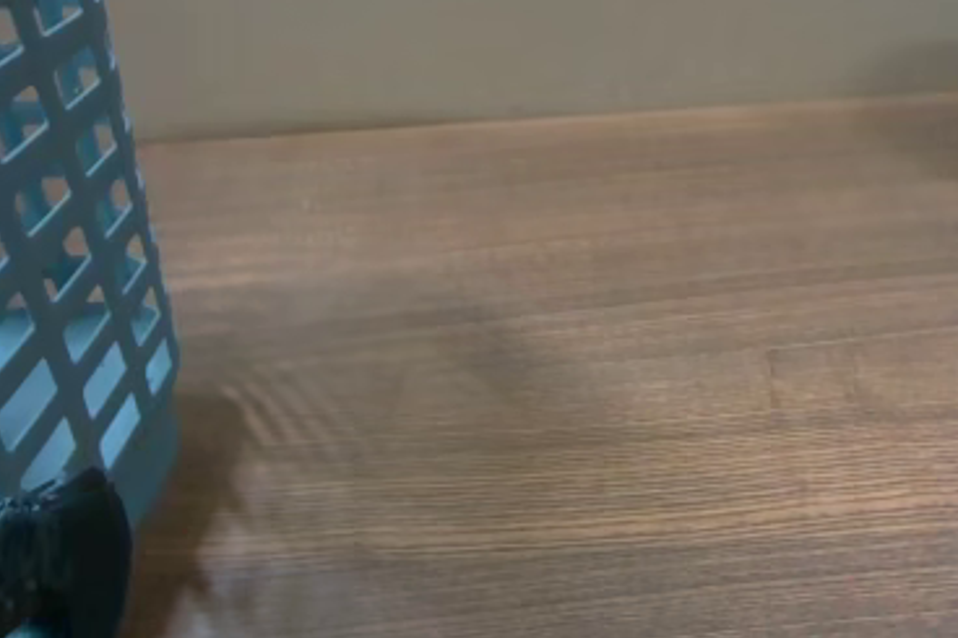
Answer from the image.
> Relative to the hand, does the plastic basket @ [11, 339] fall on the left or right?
Pretty sure it's left.
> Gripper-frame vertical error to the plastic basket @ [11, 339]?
Go 5.9 cm down.
